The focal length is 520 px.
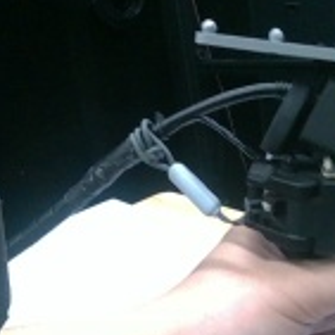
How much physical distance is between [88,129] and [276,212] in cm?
139.5

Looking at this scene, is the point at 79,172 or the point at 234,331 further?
the point at 79,172

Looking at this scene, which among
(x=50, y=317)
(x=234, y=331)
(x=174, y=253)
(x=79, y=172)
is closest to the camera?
(x=234, y=331)

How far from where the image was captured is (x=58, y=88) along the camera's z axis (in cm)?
149.1

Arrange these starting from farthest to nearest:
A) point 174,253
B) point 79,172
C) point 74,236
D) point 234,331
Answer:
point 79,172 → point 74,236 → point 174,253 → point 234,331

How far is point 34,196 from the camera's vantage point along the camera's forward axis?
148.6cm

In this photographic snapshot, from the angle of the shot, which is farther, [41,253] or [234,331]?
[41,253]

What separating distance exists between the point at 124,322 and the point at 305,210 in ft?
0.290

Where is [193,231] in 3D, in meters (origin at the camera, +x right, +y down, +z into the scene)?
(0.035, 0.084, 0.670)

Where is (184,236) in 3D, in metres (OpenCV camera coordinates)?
(0.022, 0.088, 0.658)

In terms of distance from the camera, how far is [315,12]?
1621mm

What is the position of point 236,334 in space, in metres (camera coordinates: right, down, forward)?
(0.028, 0.068, 0.208)

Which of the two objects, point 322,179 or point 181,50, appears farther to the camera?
point 181,50

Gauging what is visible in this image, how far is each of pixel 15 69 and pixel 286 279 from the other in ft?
4.286

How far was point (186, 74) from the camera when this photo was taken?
5.446 feet

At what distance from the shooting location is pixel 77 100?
1535 mm

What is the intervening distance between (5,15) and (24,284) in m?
0.958

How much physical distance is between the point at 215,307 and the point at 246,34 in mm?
1430

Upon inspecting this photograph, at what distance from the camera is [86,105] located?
1.562m

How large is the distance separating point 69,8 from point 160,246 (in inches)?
40.70

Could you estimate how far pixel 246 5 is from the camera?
1.520 m

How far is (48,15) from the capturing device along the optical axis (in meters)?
1.438

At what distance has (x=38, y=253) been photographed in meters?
0.678
